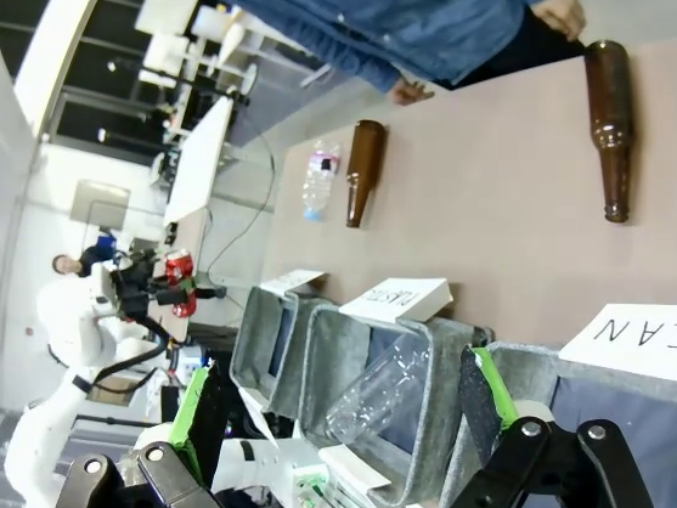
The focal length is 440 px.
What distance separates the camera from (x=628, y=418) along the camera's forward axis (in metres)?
0.331

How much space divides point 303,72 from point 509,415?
3.744 meters

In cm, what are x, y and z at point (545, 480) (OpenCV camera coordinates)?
(5.0, 5.3, 8.8)

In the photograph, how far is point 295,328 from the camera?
74.9 cm

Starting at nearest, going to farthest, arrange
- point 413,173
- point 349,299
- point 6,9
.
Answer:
point 413,173 < point 349,299 < point 6,9

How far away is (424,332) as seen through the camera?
48.1 centimetres

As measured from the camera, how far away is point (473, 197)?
1.893 ft

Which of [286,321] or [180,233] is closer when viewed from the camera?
[286,321]

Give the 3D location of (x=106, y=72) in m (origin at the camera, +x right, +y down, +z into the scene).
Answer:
(-3.120, -2.491, 5.085)

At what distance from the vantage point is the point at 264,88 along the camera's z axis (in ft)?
14.149

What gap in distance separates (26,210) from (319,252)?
5323 millimetres

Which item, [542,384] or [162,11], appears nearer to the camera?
[542,384]

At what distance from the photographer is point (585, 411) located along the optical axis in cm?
37.3

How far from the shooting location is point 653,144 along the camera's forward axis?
36.1cm

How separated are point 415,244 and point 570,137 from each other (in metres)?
0.288

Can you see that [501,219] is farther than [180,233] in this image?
No

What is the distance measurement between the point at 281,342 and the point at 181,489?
90.3 cm

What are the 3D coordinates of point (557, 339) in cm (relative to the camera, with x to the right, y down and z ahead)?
(23.6, 9.0, 43.0)

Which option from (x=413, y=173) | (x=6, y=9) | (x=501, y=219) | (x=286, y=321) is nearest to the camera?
(x=501, y=219)

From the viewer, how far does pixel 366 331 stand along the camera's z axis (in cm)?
67.2

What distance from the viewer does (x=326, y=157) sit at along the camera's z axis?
917 mm

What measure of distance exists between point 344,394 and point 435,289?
233 millimetres

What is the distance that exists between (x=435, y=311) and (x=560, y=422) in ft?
0.691
